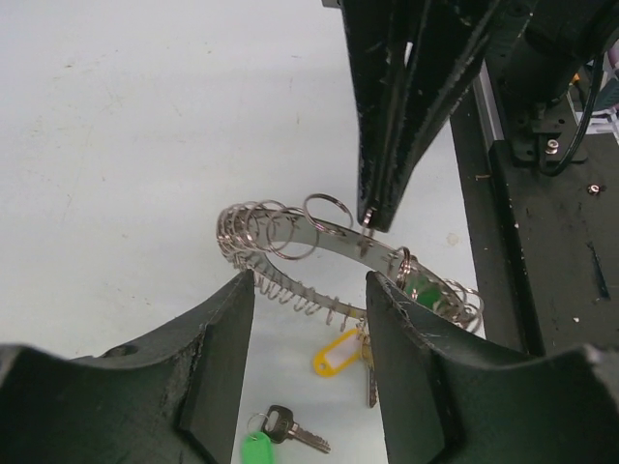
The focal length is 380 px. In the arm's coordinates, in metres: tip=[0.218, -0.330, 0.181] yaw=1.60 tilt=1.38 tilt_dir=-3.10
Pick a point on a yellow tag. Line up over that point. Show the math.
Yellow tag: at (336, 355)
Where the gripper would land: (325, 359)
Error right in the image ≈ 0.008 m
Error up in the image ≈ 0.003 m
Image right, in the arm's axes = (cos(yaw), sin(yaw)) = (cos(1.60), sin(1.60)) = (-0.029, 1.000)
Image up, in the arm's axes = (-sin(yaw), cos(yaw)) = (-1.000, -0.029)
Move = error right × image right + error up × image up = 0.008 × (-0.029, 1.000) + 0.003 × (-1.000, -0.029) = (-0.003, 0.008) m
New position = tip + move = (0.218, -0.330) + (-0.003, 0.008) = (0.215, -0.322) m
Distance to move = √((-0.003)² + 0.008²) = 0.009 m
Lined up before the move (within 0.02 m)? 0.009 < 0.02, so yes
